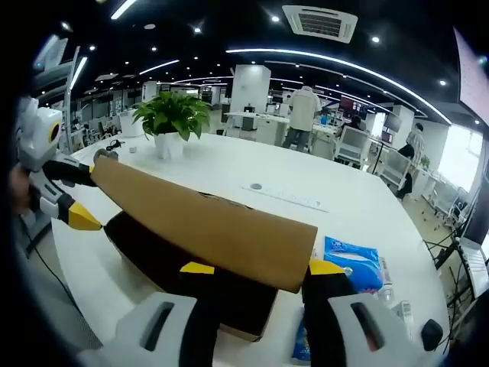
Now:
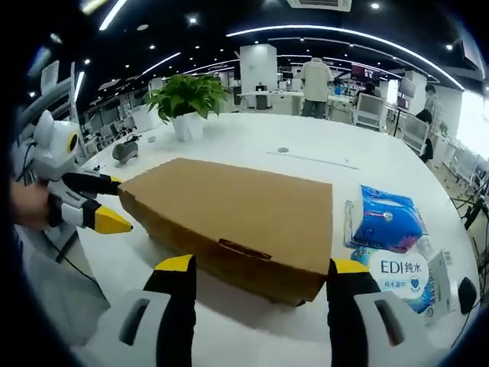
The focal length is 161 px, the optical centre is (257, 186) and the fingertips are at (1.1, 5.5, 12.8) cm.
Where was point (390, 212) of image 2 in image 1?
[349, 267]
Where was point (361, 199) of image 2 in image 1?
[323, 253]
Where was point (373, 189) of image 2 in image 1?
[337, 242]
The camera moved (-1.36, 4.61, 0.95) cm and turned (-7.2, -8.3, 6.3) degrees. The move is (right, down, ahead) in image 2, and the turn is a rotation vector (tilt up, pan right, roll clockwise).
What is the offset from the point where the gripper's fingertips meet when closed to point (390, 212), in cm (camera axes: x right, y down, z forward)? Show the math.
In image 1: (349, 267)
Lens distortion: too large to triangulate
Depth by eye ≈ 19.1 cm
Right of the camera ≈ 21.3 cm
Down from the camera ≈ 4.2 cm
Offset = (right, down, depth) - fingertips = (21.3, 4.2, 19.1) - (1.1, 5.5, 12.8) = (20.2, -1.3, 6.3) cm
Would closing now pinch that exact spot? no
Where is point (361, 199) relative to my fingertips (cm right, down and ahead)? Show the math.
In image 1: (323, 253)
Lens distortion: too large to triangulate
Depth by eye ≈ 23.1 cm
Right of the camera ≈ 17.7 cm
Down from the camera ≈ 2.2 cm
Offset = (right, down, depth) - fingertips = (17.7, 2.2, 23.1) - (1.1, 5.5, 12.8) = (16.6, -3.3, 10.3) cm
Would closing now pinch that exact spot? no
